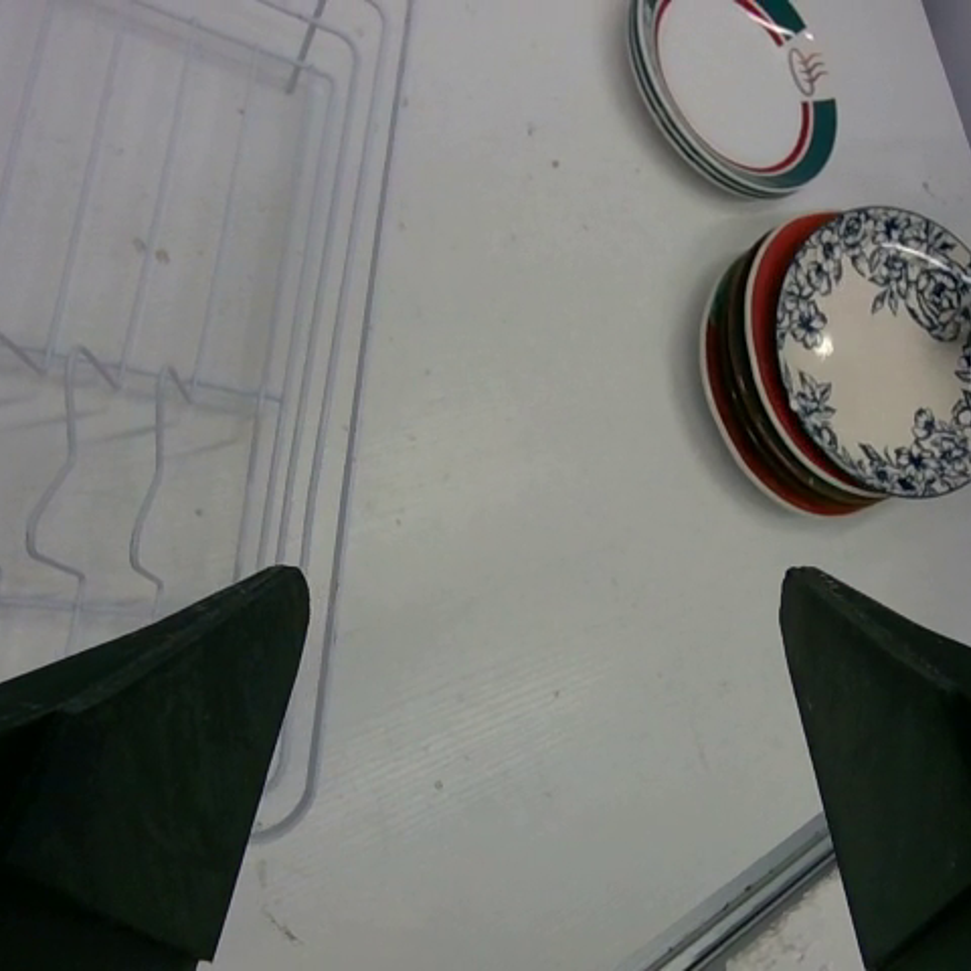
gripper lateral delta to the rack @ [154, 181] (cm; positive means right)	-20.6
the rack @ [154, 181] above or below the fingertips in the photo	above
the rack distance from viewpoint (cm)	39.8
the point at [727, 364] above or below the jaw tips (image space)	above
